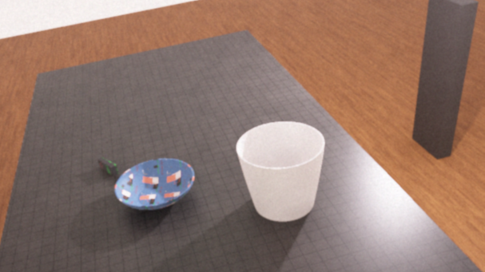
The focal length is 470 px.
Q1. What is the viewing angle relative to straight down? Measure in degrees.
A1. 59

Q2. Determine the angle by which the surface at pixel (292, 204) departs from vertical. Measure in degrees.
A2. 10

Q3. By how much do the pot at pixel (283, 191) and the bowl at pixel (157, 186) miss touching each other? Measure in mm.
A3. 119

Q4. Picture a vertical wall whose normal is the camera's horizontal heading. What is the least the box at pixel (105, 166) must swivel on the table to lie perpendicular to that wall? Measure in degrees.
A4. 43

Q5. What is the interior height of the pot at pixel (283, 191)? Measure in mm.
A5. 134

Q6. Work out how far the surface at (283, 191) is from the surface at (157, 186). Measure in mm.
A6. 324

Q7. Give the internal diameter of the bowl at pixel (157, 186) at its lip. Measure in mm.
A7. 165

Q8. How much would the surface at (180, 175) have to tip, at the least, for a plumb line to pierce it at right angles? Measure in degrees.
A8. 39

